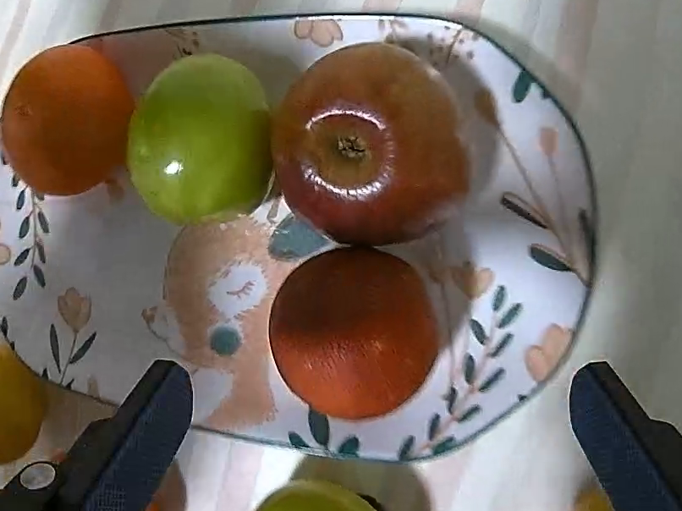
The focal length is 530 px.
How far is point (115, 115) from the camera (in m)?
0.18
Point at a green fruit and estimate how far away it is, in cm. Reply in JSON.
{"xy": [201, 121], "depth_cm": 15.9}
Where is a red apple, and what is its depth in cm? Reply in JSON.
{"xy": [365, 136], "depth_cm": 14.0}
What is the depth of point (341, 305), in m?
0.14
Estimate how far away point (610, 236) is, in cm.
18.7
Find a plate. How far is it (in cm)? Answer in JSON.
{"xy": [93, 285], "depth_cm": 21.3}
